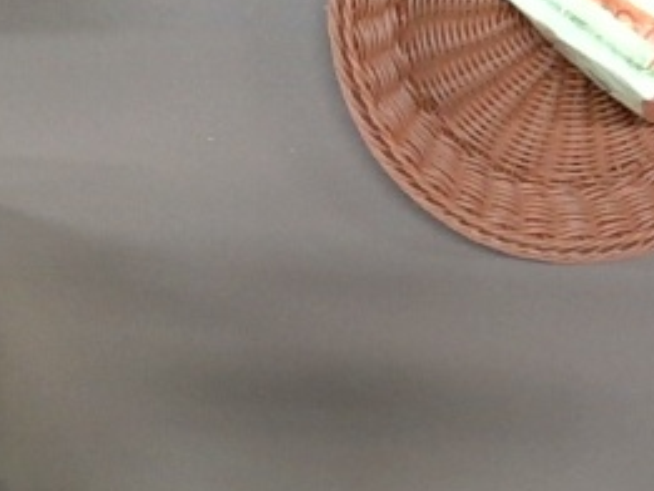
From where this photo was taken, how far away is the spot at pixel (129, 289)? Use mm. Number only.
674
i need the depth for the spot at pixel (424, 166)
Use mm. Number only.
594
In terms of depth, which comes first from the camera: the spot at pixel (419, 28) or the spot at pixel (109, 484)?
spot at pixel (419, 28)
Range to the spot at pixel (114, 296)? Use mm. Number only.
677
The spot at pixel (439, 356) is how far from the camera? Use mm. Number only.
657
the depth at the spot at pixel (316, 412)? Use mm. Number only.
678
